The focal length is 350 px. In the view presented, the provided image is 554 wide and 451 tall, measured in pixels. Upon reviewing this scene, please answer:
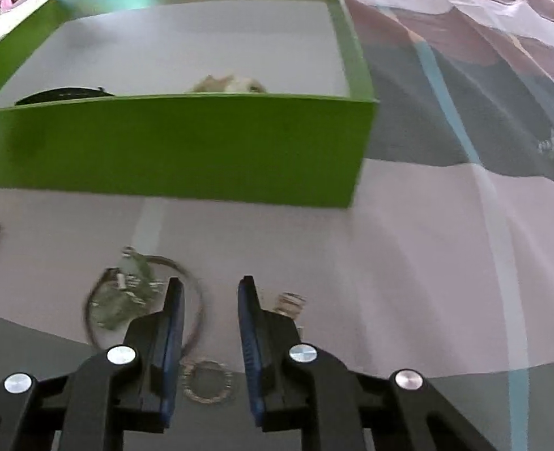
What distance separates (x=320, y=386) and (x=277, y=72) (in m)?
0.247

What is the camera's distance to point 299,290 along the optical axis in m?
0.168

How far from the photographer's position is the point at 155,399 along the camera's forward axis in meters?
0.069

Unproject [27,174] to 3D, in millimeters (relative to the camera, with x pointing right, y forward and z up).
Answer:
(-159, 181, 31)

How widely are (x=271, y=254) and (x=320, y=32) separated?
0.227m

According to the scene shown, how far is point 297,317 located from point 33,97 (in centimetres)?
24.1

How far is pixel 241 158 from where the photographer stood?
0.164 m

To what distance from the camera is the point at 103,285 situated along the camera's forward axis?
16.5 centimetres

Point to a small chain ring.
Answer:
(209, 380)

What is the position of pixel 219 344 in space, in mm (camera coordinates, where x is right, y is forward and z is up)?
(-25, 153, -55)

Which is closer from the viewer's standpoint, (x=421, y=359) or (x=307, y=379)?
(x=307, y=379)

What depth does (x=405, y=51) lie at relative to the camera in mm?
289

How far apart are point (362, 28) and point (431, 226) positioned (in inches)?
9.34

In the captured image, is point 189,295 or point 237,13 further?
point 237,13

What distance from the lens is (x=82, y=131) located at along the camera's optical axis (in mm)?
149

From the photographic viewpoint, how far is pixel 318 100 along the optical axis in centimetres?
13.3

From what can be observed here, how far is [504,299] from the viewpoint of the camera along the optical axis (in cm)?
16.4

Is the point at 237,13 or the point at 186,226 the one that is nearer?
the point at 186,226
